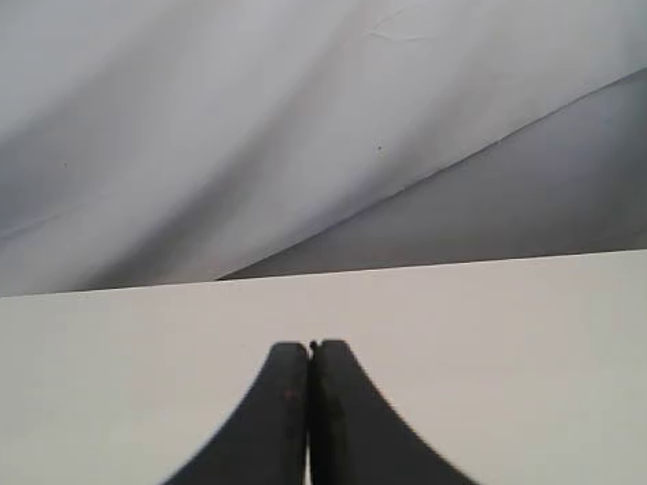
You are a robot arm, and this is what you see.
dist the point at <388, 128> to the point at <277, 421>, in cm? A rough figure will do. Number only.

87

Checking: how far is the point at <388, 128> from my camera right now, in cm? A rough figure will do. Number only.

93

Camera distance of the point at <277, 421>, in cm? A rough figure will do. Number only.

9

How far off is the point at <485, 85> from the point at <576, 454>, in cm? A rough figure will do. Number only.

61

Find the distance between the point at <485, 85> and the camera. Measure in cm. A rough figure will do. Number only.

93

